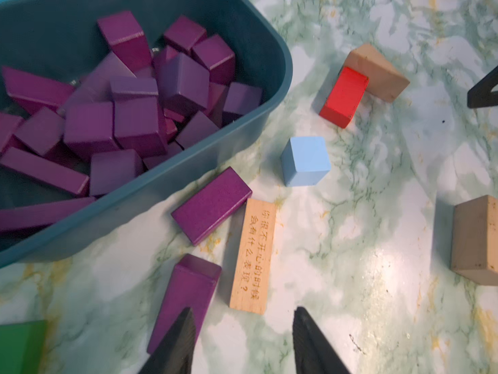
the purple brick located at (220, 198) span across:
29 mm
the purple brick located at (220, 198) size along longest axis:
60 mm
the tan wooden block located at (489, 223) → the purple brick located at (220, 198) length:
211 mm
